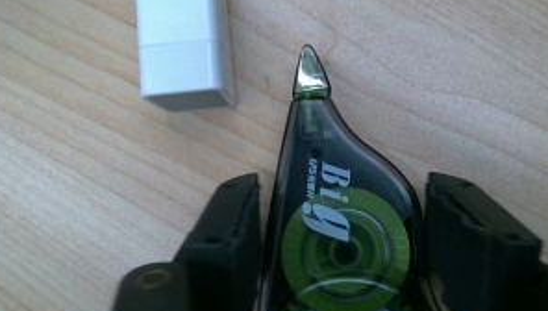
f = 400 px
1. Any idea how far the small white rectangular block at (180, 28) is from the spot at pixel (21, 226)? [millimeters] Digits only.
71
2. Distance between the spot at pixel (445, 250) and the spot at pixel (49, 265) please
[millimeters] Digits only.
103
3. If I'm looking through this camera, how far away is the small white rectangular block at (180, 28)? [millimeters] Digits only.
98
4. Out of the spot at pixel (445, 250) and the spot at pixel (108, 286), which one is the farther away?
spot at pixel (108, 286)
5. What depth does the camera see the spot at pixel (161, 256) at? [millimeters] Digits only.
112
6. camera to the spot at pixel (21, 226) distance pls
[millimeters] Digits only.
116
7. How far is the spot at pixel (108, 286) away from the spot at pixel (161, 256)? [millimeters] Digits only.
17
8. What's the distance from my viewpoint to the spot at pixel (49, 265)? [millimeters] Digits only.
114
